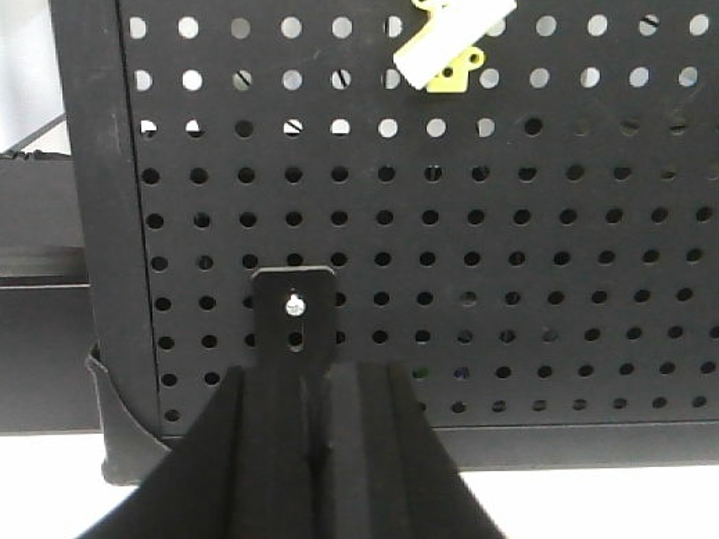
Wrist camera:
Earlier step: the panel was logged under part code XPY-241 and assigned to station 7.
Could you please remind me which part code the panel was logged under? The panel was logged under part code XPY-241.
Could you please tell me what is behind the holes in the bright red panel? The panel is black, not red.
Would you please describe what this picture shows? A black perforated panel stands upright on a white surface, with a yellow and white item near its top and dark gripper fingers in the foreground.
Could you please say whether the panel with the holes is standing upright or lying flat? Standing upright.
Distance, the point seen at <18, 205> to pixel <21, 81>? (Unit: millimetres) Tell me briefly. Somewhere around 726 millimeters.
